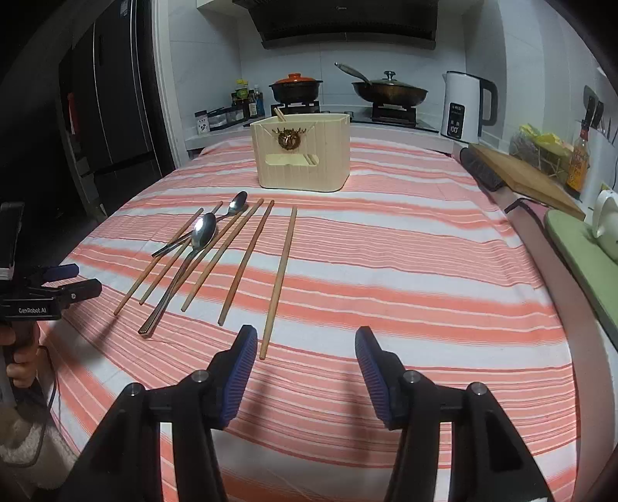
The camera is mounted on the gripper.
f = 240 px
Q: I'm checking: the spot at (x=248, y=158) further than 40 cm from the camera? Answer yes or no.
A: Yes.
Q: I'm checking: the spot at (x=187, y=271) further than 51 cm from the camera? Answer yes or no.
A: No.
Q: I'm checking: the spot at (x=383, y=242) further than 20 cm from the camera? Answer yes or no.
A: Yes.
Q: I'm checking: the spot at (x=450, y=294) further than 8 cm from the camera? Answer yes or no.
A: Yes.
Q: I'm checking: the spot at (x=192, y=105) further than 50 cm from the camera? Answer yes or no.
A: Yes.
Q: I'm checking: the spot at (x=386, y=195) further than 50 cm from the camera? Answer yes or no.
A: No.
